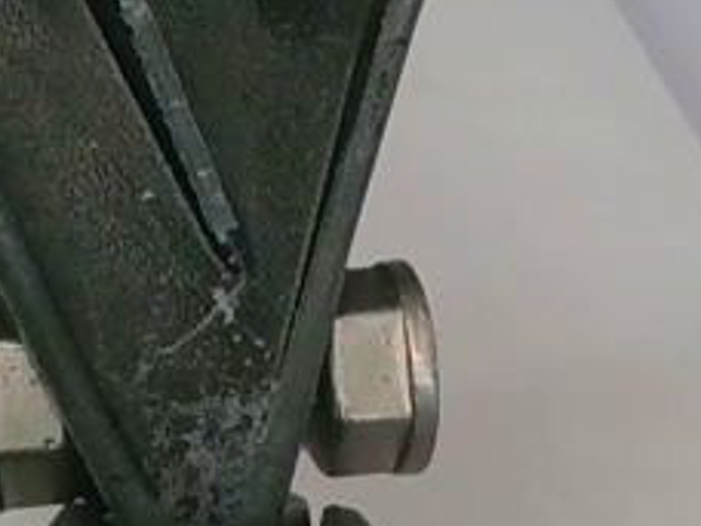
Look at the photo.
### Width of the grey fitting @ (376, 416) please. Give it in inches.
0.5 inches

### What's the span of the grey fitting @ (376, 416) along its longest direction?
1. 0.9 inches
2. 1.8 inches
3. 0.5 inches
1.

